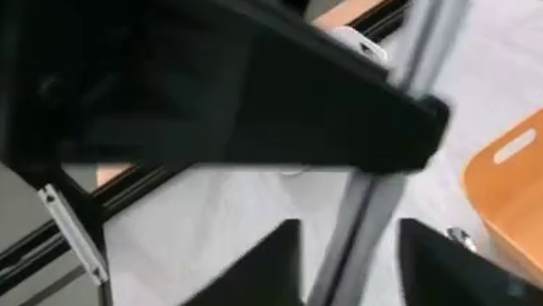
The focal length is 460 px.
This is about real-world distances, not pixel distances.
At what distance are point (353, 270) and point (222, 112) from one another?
41 millimetres

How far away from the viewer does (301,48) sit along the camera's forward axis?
0.271ft

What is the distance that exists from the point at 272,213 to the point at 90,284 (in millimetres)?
299

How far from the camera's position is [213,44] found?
0.09m

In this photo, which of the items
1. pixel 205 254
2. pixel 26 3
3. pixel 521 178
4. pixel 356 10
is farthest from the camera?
pixel 356 10

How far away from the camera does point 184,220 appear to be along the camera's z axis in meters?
0.63

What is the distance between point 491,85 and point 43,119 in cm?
55.7

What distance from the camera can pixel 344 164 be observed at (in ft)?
0.28

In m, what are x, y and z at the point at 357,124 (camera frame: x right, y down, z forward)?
(0.016, -0.005, 0.083)

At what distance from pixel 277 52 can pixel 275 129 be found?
0.01 m

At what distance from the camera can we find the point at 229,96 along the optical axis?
8.8cm

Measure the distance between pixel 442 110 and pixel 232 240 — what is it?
1.633 feet

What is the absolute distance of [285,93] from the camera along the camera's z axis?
8.5 cm

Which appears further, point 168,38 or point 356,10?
point 356,10

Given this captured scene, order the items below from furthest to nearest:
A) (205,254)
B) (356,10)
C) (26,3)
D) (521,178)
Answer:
(356,10) → (205,254) → (521,178) → (26,3)

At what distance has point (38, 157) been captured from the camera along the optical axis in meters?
0.09

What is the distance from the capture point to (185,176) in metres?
0.69

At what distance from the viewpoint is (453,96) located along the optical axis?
56.0cm

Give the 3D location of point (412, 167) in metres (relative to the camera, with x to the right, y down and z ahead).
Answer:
(0.026, 0.003, 0.082)

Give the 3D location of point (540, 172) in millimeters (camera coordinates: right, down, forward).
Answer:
(258, 19, 418)

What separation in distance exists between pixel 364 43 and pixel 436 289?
549 mm

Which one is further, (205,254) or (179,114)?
(205,254)

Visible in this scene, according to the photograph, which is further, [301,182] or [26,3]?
[301,182]
